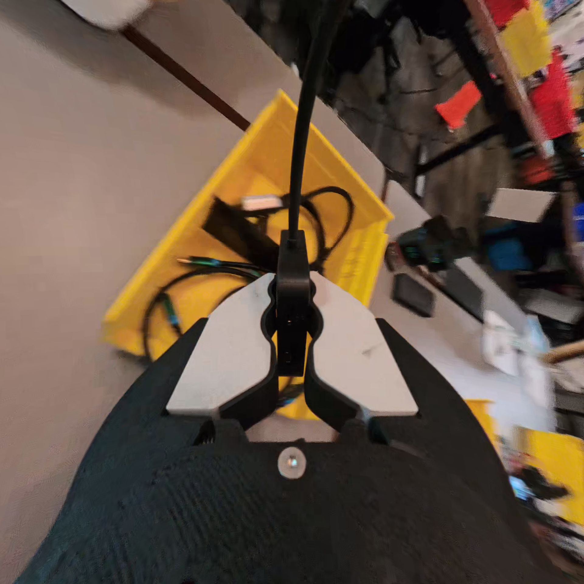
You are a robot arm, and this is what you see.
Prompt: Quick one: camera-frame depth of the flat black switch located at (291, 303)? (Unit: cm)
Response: 9.7 centimeters.

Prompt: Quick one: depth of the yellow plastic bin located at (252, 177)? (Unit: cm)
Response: 34.7 centimeters.

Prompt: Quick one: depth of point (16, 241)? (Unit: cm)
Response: 20.9 centimeters.

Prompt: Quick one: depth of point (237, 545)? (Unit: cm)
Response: 4.0 centimeters.

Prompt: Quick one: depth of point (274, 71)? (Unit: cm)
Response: 40.0 centimeters.

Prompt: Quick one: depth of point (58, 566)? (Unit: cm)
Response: 4.0 centimeters.

